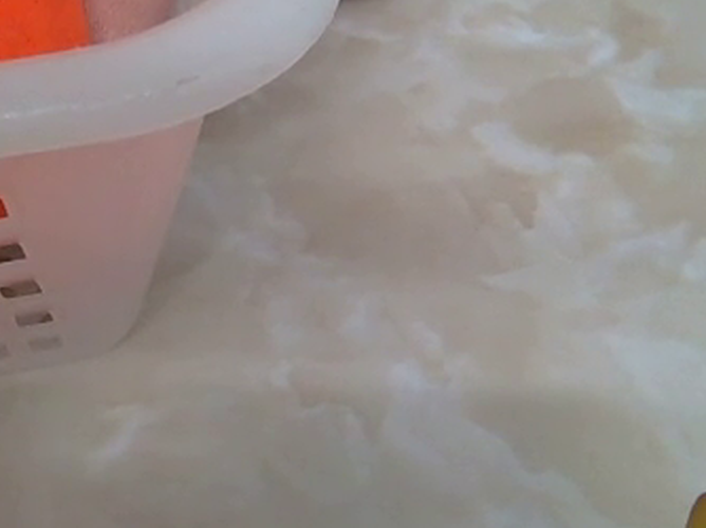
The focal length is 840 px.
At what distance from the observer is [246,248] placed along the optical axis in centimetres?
20.9

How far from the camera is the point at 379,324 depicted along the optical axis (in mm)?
198

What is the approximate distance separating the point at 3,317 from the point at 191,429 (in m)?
0.05

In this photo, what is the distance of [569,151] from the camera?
24.3cm

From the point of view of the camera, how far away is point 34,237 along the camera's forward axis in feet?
0.40

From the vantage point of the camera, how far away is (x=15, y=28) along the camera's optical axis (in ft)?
0.41

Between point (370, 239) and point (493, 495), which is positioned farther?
point (370, 239)

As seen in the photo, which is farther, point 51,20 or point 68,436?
point 68,436

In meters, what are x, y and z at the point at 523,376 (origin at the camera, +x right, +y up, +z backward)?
(0.038, -0.025, -0.193)

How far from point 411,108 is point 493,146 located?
2.7 centimetres

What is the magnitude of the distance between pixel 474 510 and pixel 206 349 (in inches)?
2.64

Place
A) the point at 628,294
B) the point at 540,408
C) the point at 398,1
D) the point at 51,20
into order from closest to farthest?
the point at 51,20
the point at 540,408
the point at 628,294
the point at 398,1

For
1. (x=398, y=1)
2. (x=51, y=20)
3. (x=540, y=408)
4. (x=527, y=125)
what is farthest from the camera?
(x=398, y=1)

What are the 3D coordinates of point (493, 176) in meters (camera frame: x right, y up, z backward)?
(0.038, 0.024, -0.234)

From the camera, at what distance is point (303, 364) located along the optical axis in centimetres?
18.9

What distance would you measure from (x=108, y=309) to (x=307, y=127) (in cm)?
9.7

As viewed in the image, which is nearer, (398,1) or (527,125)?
(527,125)

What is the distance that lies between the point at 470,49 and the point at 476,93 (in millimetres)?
23

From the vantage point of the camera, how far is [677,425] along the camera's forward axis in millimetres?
189

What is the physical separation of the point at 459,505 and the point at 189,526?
0.05m

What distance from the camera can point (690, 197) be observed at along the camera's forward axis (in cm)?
23.5

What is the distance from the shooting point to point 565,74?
26.6 cm

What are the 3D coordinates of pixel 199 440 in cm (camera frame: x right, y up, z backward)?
(-3.2, -3.7, -17.5)
